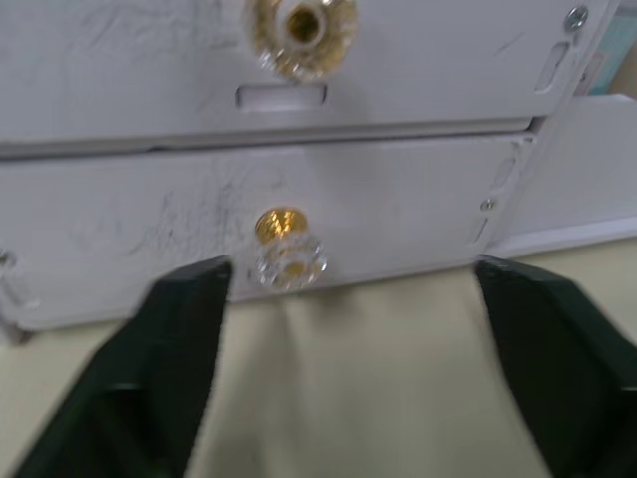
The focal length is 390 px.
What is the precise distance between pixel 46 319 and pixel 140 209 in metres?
0.05

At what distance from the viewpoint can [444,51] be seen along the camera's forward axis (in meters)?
0.09

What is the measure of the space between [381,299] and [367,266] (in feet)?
0.04

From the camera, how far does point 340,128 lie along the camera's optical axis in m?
0.10

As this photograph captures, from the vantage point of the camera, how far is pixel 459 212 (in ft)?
0.42

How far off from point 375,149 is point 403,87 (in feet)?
0.06

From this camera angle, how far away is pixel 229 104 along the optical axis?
84 millimetres

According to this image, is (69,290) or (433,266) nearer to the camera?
(69,290)

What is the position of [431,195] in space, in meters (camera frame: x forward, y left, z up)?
(0.119, -0.034, 0.012)

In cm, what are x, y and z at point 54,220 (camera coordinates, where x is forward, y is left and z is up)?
(9.3, 6.2, 0.3)

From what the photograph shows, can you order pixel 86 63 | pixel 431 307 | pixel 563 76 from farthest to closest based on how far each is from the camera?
pixel 431 307 → pixel 563 76 → pixel 86 63

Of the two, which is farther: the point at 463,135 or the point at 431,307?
the point at 431,307

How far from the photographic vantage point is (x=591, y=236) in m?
0.16

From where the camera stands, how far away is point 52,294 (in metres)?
0.11

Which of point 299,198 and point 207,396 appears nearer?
point 207,396

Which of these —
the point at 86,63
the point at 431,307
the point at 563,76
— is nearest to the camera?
the point at 86,63

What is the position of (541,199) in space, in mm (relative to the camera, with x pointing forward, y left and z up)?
(142, -81, 12)

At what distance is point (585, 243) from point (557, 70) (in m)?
0.09

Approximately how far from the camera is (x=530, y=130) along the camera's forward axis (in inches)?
4.53

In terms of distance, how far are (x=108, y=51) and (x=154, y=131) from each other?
1.7 cm

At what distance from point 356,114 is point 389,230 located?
0.04 meters

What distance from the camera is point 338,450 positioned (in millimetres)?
100

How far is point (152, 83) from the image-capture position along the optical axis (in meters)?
0.08
